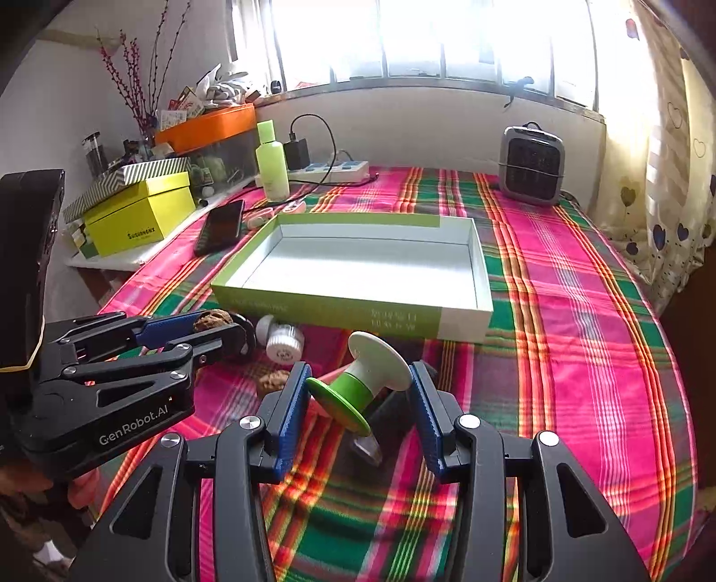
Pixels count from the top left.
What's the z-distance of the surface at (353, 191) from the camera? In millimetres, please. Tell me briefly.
It's roughly 458 mm from the lens.
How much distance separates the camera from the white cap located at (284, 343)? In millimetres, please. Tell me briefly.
187 mm.
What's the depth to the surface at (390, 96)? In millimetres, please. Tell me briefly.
Approximately 524 mm.
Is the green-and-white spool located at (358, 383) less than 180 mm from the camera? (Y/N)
Y
